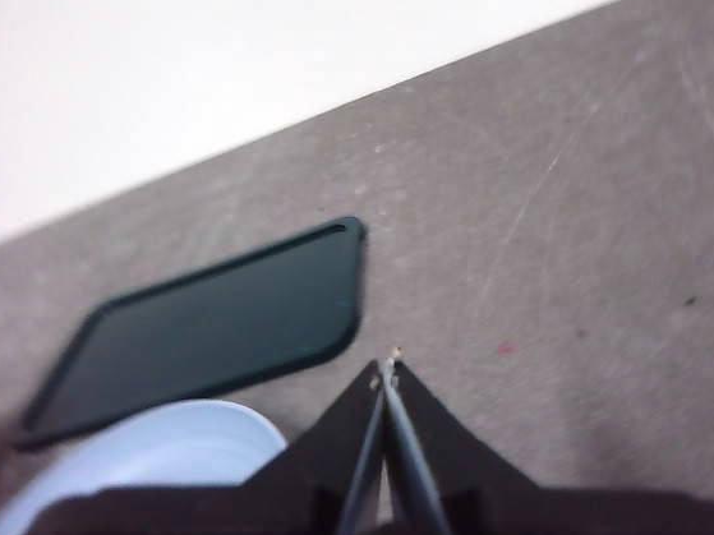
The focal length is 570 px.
range to pixel (75, 132) (inches): 32.1
pixel (346, 326) distance from viewpoint (inches): 14.1
more remote of pixel (282, 162) and pixel (288, 496): pixel (282, 162)
